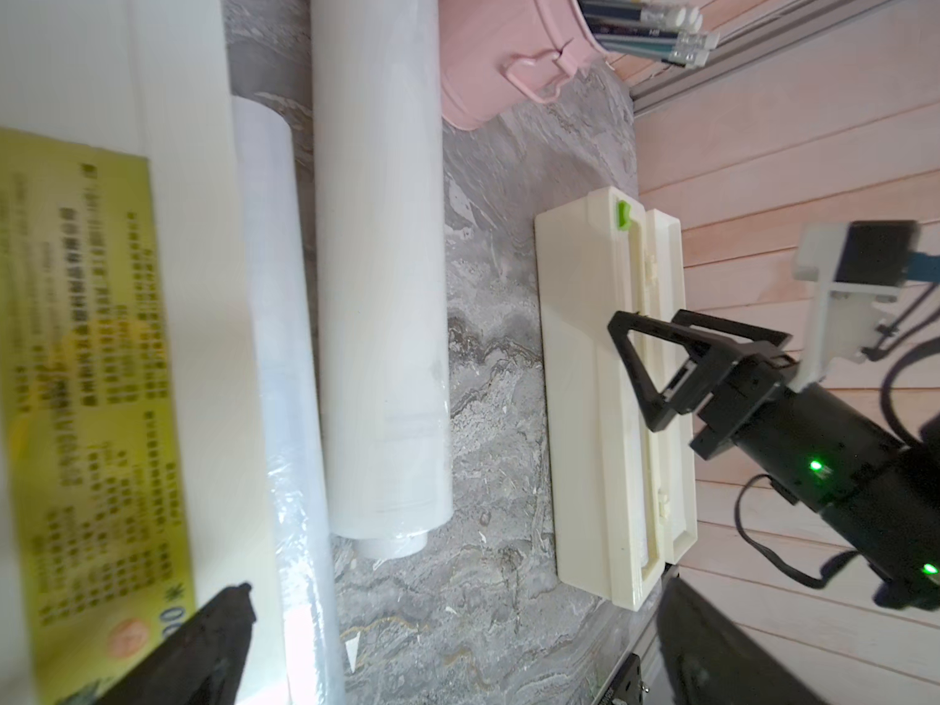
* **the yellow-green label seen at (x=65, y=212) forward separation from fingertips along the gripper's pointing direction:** 0.034 meters
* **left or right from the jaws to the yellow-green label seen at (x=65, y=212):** Left
